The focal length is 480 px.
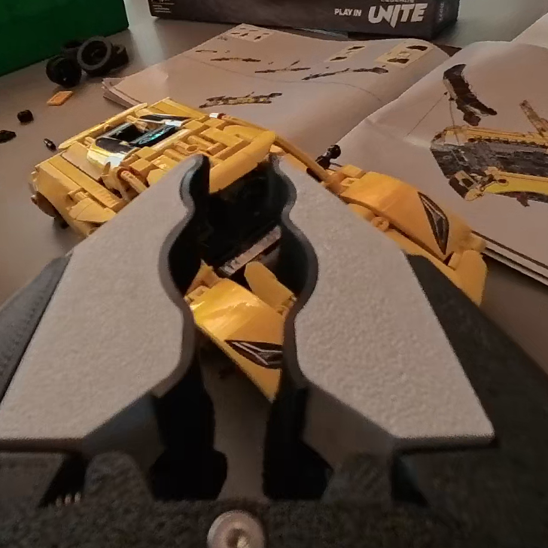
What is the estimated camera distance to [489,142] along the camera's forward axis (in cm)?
30.2

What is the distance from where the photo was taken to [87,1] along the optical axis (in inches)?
21.23

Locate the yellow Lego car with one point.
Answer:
[386,195]

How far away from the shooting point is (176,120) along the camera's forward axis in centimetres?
26.1

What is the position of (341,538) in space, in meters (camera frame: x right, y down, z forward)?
(0.007, 0.027, 0.055)

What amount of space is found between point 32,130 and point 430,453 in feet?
1.508

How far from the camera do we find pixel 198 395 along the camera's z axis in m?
0.219

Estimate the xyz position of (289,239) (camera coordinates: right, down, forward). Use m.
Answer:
(0.003, -0.009, 0.104)

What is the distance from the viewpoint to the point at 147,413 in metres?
0.070

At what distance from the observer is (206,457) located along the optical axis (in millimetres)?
200

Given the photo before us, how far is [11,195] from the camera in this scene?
351 millimetres

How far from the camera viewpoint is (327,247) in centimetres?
9.8
